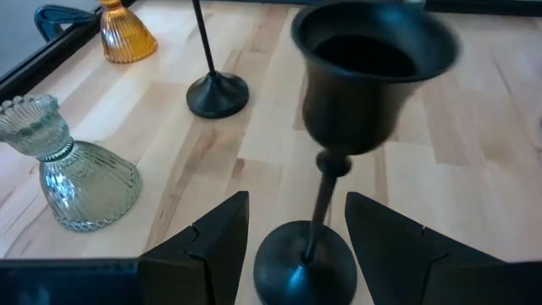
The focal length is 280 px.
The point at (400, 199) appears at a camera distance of 21.9 centimeters.
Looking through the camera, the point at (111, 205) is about 21.2 centimeters away.
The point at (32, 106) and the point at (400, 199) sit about 26.2 centimeters from each other.
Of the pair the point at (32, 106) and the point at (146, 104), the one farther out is the point at (146, 104).
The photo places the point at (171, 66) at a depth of 34.5 centimeters.
